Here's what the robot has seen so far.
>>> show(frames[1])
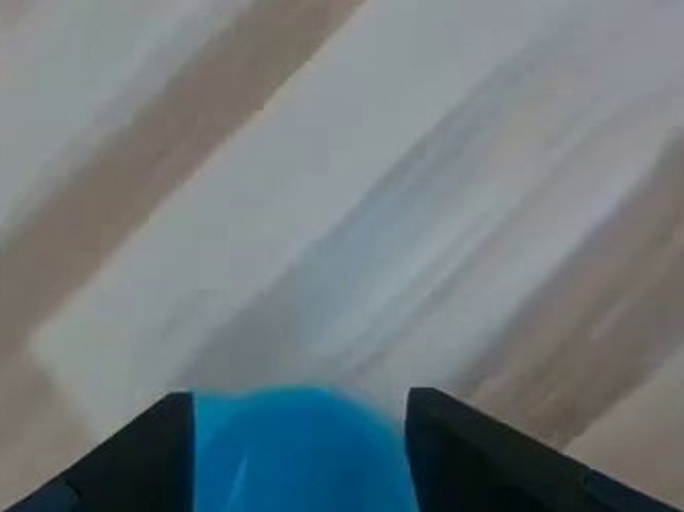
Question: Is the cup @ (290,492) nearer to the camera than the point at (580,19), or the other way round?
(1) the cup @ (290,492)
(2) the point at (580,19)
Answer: (1)

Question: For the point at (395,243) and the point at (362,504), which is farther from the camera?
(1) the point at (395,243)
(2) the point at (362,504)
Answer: (1)

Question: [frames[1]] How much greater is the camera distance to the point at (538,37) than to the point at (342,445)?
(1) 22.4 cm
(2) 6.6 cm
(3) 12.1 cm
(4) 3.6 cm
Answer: (4)

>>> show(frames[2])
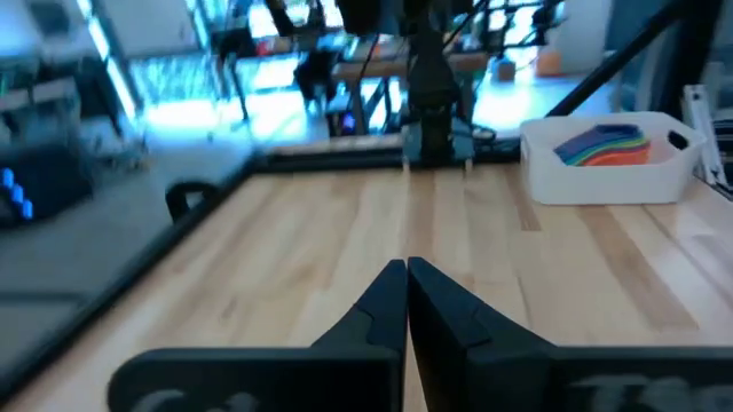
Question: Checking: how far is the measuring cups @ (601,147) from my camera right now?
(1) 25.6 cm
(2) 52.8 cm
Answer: (2)

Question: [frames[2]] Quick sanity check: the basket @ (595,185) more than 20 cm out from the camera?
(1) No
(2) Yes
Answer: (2)

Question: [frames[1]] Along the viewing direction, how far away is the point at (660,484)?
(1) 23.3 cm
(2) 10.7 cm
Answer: (1)

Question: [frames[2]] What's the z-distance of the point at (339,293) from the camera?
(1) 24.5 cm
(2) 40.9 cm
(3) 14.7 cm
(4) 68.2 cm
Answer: (2)

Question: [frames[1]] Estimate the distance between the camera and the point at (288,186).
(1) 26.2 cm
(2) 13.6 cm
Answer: (1)

